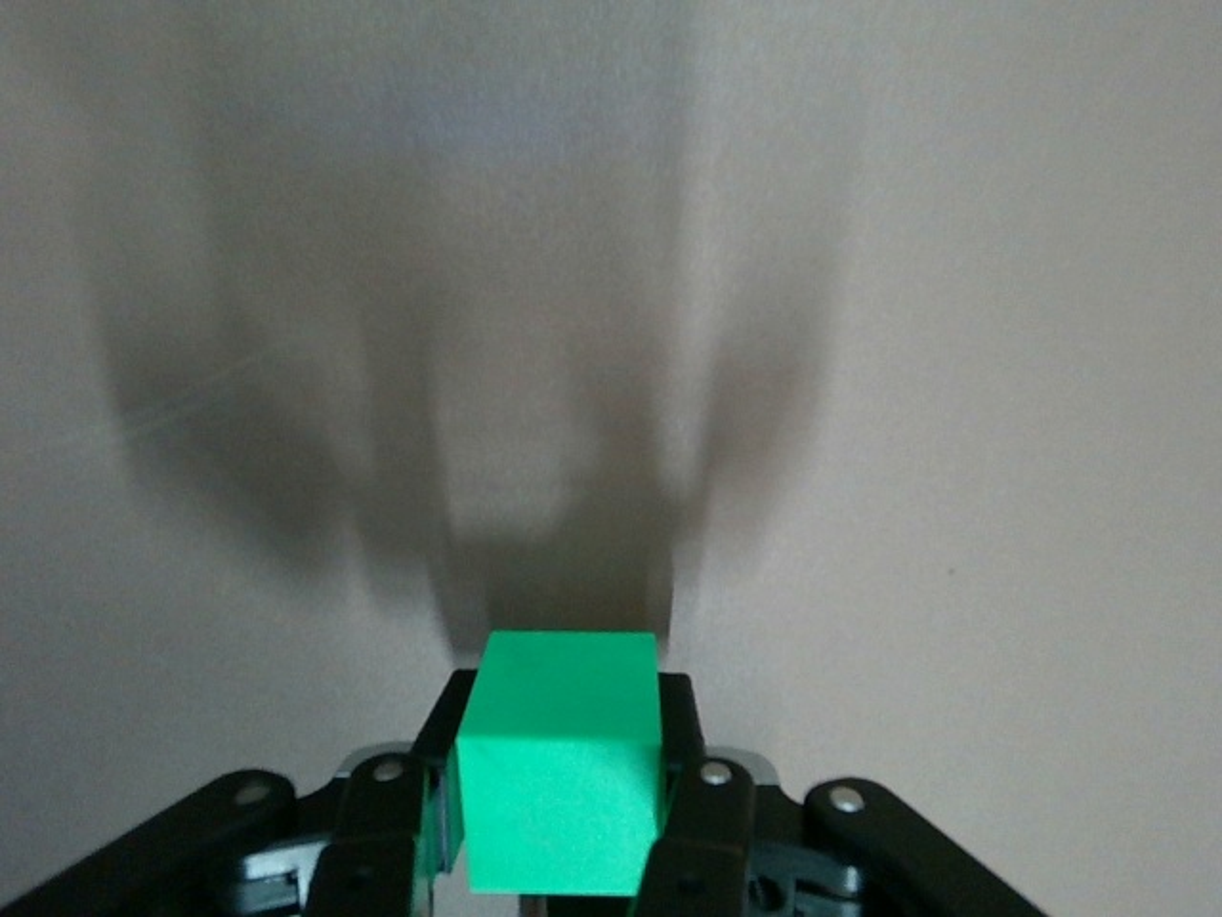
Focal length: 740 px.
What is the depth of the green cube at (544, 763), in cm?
12.8
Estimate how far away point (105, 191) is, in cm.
13.4
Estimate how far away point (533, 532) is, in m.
0.16
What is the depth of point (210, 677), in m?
0.17
